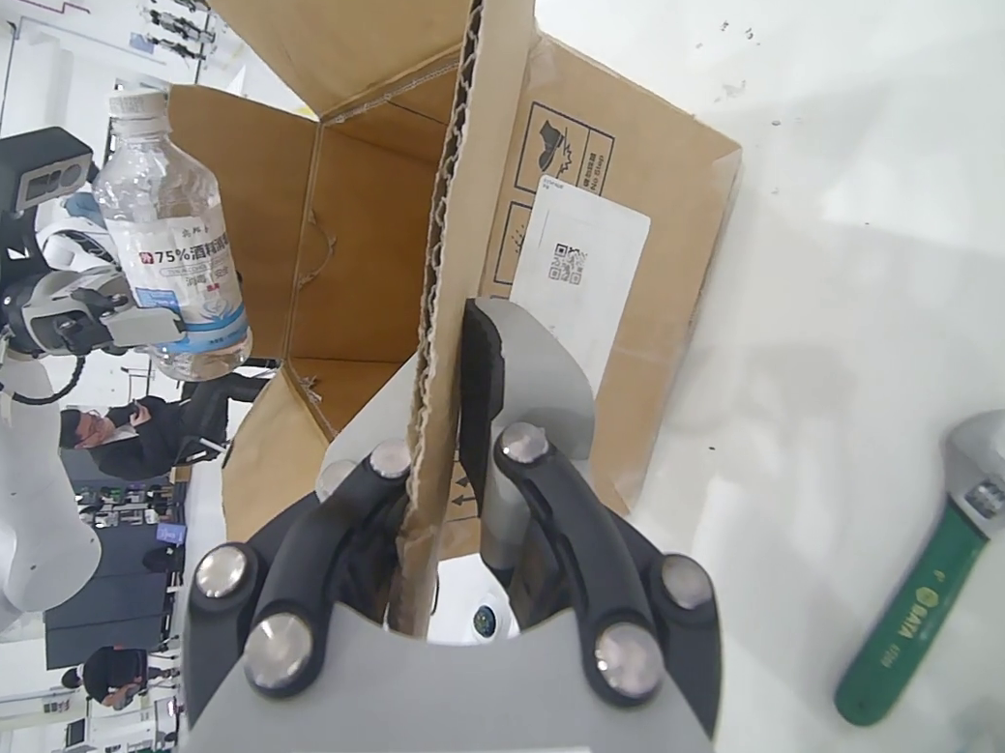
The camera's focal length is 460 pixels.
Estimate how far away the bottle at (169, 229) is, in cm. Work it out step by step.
Physical span ≈ 17.7 cm
Endpoints: (122, 92), (219, 375)
Span in the image = √((219 − 122)² + (375 − 92)²) = 299 px
Distance from the camera = focal length × physical span / span in the image = 460 × 17.7 / 299 = 27.2 cm
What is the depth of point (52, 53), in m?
4.849
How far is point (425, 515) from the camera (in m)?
0.090
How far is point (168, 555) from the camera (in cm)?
464.7
